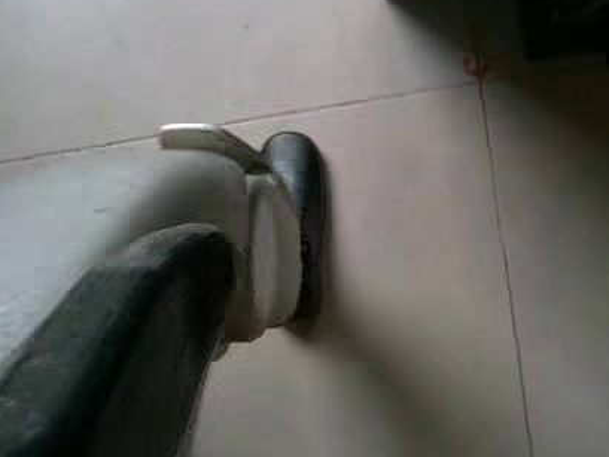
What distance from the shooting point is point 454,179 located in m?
0.641

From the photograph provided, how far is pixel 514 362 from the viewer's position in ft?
2.127

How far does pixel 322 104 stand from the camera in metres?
0.651

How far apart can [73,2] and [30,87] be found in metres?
0.104

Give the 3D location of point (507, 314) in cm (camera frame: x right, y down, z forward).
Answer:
(22.2, 9.5, 64.5)

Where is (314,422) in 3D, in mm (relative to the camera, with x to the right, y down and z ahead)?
(13, 215, 676)

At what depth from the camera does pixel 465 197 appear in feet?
2.102

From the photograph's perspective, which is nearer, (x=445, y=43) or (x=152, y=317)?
(x=152, y=317)

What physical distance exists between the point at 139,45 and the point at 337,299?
0.351 meters

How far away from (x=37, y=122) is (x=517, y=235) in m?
0.539

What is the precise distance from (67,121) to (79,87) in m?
0.040

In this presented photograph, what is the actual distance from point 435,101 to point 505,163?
10.1cm

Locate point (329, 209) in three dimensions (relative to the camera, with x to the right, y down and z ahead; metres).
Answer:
(0.028, -0.021, 0.658)

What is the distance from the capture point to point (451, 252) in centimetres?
64.6

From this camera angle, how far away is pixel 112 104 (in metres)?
0.679

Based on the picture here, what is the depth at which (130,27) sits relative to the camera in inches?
26.39

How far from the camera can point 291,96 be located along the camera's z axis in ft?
2.148

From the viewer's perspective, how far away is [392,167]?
2.123 ft

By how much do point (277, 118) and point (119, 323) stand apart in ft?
1.979

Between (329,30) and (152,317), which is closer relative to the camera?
(152,317)

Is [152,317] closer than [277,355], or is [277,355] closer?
[152,317]
